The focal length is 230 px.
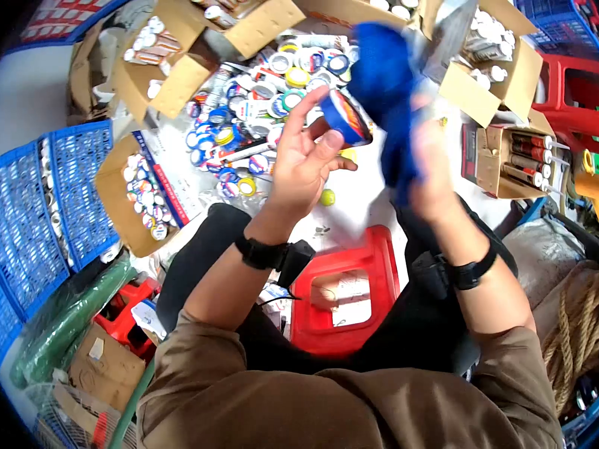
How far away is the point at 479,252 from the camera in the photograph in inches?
7.99

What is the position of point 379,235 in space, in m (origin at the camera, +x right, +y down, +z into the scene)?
(0.298, 0.040, 0.832)

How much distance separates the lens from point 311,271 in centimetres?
71.2

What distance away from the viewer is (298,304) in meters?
0.664

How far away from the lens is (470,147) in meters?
0.613

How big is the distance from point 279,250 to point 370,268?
0.479 metres

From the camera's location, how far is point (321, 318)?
1.050m

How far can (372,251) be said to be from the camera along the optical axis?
74.5cm

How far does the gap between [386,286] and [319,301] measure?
19.38 inches

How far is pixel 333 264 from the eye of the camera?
2.350ft

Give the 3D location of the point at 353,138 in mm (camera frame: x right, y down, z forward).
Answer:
(52, -84, 209)

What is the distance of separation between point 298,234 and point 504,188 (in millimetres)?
794

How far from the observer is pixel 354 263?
708 millimetres

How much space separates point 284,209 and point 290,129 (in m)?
0.091

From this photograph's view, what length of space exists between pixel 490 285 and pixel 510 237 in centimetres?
74.2

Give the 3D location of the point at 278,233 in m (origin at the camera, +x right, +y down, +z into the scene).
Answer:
(-0.025, 0.011, 0.284)

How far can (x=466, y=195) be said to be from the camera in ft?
2.425

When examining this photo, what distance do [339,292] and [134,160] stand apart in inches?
45.30
